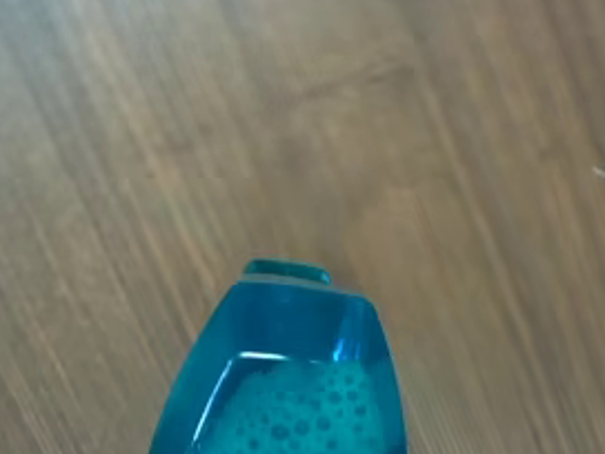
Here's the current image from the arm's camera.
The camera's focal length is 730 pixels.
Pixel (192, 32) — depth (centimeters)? 23.9 centimeters
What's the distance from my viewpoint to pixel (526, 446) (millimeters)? 265 millimeters
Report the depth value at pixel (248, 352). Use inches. 3.9 inches
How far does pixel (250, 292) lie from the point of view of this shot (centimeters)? 10.8 centimeters
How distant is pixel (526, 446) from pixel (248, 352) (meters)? 0.199 meters
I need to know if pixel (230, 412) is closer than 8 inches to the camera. Yes
